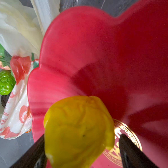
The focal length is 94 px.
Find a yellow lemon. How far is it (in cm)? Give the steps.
Position in the image: (78, 131)
Edge pixels: (44, 133), (114, 131)
Size in pixels = √((114 - 44)² + (133 - 131)²) = 70 px
True size ≈ 6.1 cm
Depth = focal length × true size / size in pixels = 94 × 6.1 / 70 = 8.2 cm
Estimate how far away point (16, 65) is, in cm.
10.4
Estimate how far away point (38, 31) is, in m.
0.146
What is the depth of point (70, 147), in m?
0.072
